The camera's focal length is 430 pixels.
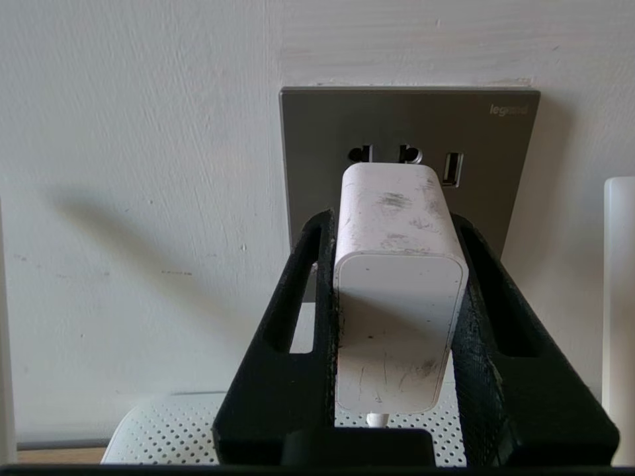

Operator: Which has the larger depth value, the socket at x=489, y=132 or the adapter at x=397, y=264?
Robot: the socket
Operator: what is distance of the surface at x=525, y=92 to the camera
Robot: 14.3 centimeters
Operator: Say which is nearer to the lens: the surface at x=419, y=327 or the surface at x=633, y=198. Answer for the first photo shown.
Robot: the surface at x=419, y=327
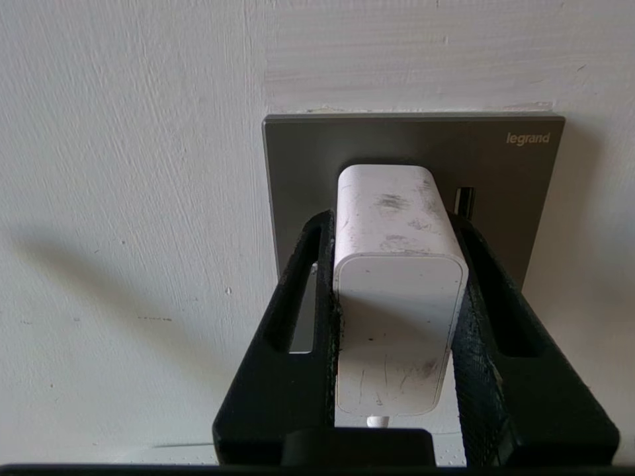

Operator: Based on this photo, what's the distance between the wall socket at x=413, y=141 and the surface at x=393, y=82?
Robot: 1.9 centimeters
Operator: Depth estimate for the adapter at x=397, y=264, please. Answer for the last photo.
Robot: 9.3 centimeters
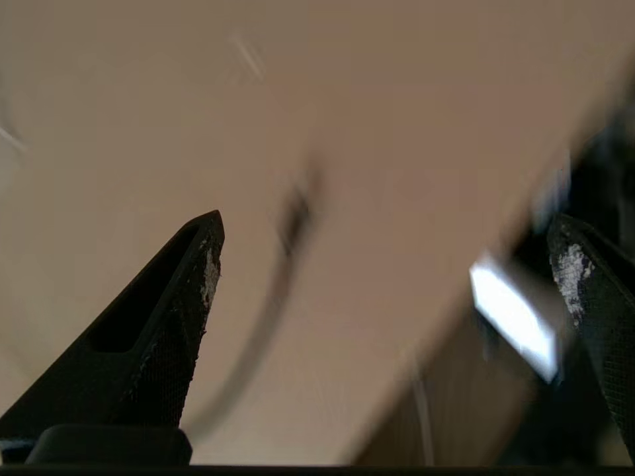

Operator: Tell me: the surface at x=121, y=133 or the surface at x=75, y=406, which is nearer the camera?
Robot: the surface at x=75, y=406
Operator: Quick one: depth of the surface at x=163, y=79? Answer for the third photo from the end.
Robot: 15.1 centimeters
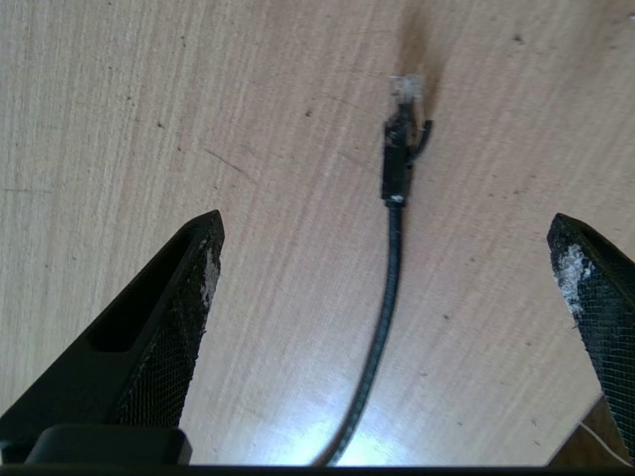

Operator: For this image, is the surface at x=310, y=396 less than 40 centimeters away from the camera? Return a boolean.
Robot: true
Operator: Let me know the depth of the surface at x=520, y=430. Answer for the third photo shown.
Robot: 27.8 centimeters
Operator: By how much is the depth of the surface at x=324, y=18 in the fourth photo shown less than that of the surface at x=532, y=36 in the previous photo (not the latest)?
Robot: 11.9 centimeters
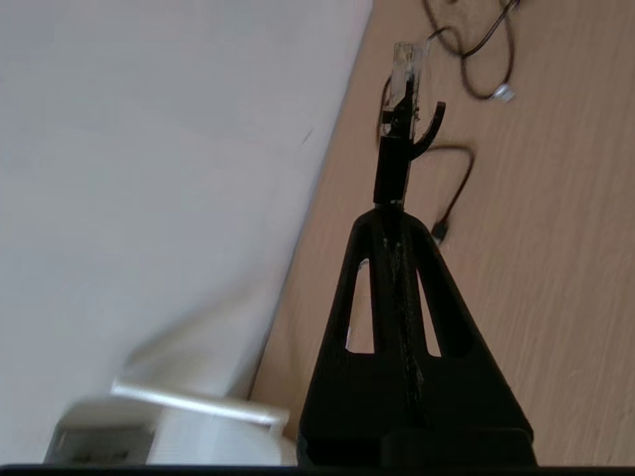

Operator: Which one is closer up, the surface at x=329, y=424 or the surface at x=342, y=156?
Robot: the surface at x=329, y=424
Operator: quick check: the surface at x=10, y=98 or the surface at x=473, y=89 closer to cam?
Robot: the surface at x=10, y=98
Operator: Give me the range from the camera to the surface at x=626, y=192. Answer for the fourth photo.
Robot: 13.7 centimeters
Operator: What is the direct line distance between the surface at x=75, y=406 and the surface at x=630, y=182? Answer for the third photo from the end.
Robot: 31.3 centimeters
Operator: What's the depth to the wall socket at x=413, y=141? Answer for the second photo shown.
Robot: 12.8 centimeters
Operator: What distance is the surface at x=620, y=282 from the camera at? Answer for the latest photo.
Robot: 27.4 centimeters
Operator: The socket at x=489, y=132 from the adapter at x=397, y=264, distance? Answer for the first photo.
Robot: 8.4 centimeters
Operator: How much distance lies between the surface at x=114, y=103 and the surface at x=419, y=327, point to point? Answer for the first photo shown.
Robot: 12.9 centimeters
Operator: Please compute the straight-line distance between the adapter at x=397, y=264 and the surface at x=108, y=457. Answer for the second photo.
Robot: 19.4 centimeters
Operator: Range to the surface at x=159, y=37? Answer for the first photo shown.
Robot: 14.5 centimeters
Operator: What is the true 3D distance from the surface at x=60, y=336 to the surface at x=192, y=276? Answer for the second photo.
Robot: 6.2 centimeters
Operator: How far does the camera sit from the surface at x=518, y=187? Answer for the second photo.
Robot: 13.2 centimeters
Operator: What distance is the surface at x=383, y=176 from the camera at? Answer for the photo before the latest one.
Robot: 14.6 centimeters
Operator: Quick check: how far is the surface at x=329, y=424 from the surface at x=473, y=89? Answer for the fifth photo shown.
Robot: 40.9 centimeters
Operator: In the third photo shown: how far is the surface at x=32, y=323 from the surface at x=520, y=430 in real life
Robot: 35.6 centimeters
